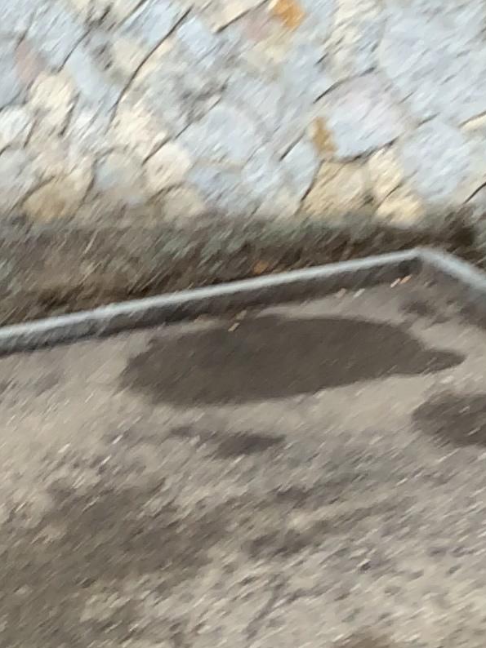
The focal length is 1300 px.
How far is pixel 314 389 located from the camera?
13.3 ft

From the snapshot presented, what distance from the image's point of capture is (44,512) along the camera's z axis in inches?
136

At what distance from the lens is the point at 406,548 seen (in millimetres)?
2992

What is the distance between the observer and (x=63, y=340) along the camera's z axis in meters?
4.79

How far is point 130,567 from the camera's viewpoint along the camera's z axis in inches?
121

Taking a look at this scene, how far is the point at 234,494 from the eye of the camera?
11.2 ft

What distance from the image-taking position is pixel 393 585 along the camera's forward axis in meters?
2.85
